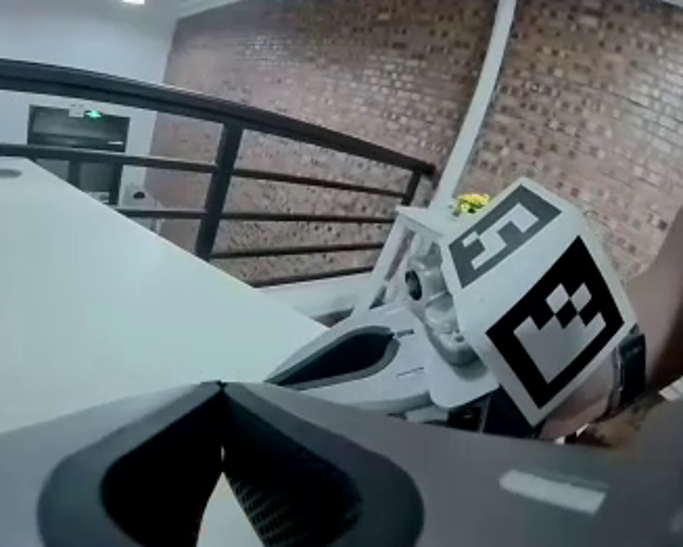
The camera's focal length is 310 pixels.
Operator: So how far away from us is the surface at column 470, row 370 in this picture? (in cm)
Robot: approx. 15cm
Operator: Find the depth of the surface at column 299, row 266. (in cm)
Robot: approx. 310cm
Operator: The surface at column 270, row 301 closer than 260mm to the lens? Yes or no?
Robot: no
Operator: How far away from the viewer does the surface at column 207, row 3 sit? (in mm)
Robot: approx. 3693mm
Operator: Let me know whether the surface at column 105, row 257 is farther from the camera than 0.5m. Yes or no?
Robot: no
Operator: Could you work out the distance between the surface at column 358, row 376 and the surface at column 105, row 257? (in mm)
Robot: approx. 331mm
